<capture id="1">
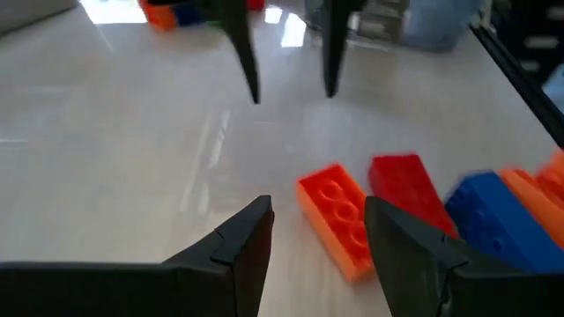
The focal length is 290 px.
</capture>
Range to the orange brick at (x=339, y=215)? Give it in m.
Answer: About 0.158 m.
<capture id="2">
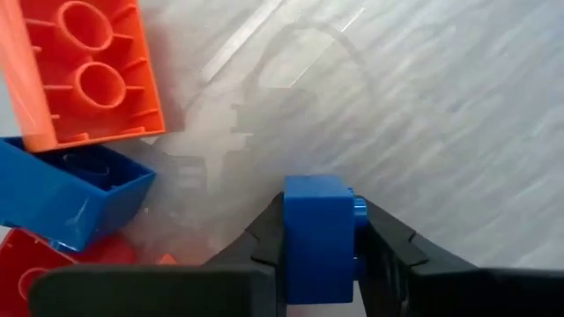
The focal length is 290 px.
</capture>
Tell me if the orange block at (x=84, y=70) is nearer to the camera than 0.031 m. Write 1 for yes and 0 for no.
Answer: 0
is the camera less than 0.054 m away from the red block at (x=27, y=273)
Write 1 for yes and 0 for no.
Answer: 0
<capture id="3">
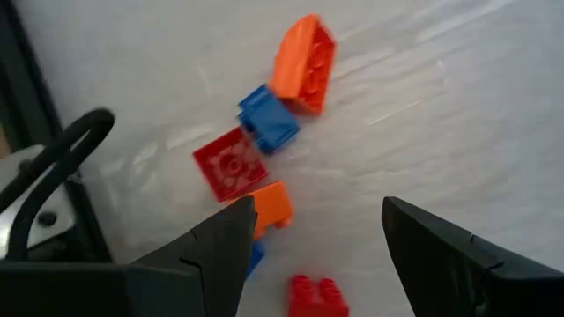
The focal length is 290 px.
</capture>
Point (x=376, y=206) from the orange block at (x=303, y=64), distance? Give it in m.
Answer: Around 0.097 m, point to point.
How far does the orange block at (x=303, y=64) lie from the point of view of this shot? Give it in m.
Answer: About 0.148 m.
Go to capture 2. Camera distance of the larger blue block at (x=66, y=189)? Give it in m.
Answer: Roughly 0.074 m from the viewpoint.
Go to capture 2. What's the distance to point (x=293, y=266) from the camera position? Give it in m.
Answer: Maybe 0.079 m.
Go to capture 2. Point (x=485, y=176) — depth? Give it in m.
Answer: It's 0.108 m away.
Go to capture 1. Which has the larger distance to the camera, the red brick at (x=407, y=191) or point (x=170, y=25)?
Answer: It's point (x=170, y=25).
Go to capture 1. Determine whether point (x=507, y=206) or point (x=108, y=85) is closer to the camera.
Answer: Point (x=507, y=206), by the look of it.
